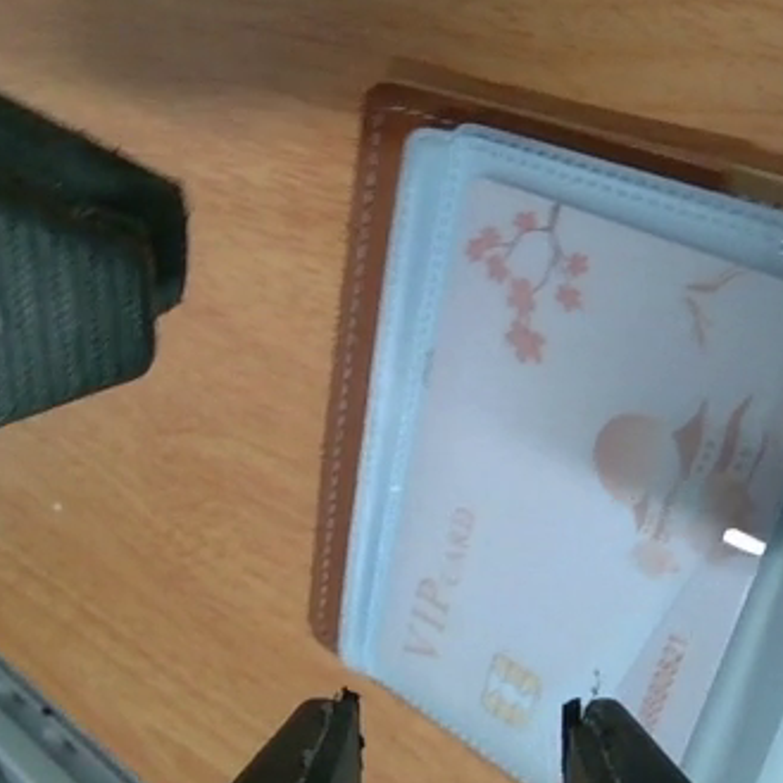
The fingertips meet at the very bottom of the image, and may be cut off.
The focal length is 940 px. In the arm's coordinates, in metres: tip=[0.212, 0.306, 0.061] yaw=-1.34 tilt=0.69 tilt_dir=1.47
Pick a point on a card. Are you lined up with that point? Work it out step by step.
Card: pixel (617, 460)
Going straight down, the gripper lands at: (644, 611)
Error right in the image ≈ -0.004 m
Error up in the image ≈ 0.021 m
Image right, in the arm's axes = (cos(yaw), sin(yaw)) = (cos(-1.34), sin(-1.34)) = (0.229, -0.973)
Image up, in the arm's axes = (-sin(yaw), cos(yaw)) = (0.973, 0.229)
Move = error right × image right + error up × image up = -0.004 × (0.229, -0.973) + 0.021 × (0.973, 0.229) = (0.020, 0.009) m
Goal = tip + move = (0.212, 0.306) + (0.020, 0.009) = (0.232, 0.315) m
Distance to move = √(0.020² + 0.009²) = 0.022 m
Lined up (within 0.02 m)? 0.022 ≥ 0.02, so no
